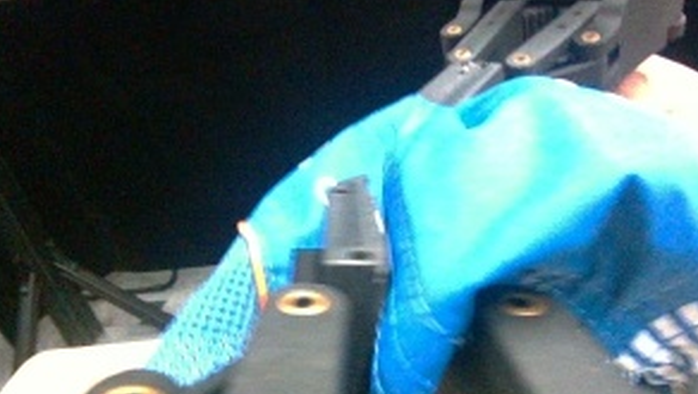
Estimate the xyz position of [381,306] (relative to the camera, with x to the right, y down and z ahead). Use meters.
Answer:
(0.005, 0.017, 0.082)

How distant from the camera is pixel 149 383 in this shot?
0.194 ft

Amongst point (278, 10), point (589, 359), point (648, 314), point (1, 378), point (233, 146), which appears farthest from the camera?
point (1, 378)

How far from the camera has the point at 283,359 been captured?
6.2cm

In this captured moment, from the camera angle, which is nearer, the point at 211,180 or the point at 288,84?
the point at 288,84

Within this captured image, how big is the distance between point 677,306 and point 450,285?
40 millimetres

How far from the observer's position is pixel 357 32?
117.0 centimetres

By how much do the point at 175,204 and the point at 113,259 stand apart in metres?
0.318

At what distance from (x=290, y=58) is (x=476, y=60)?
1.085 meters

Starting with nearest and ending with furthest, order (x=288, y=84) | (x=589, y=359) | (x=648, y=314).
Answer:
(x=589, y=359) → (x=648, y=314) → (x=288, y=84)

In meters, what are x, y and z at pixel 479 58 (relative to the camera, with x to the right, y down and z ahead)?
(0.045, -0.049, 0.184)

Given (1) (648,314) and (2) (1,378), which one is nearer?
(1) (648,314)

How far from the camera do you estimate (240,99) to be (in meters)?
1.280

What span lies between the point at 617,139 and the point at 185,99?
1.321 metres

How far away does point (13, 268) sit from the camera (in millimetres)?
1390

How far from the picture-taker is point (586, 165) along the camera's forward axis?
73 millimetres

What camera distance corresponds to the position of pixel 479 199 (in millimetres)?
80

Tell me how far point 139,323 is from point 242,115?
75.9 cm

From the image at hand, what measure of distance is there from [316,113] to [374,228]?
1214 millimetres

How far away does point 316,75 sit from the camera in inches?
48.47

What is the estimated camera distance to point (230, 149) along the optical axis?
1.354m

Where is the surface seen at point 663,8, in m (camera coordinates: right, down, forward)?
(0.107, -0.064, 0.180)

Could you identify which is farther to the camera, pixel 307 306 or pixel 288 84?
pixel 288 84
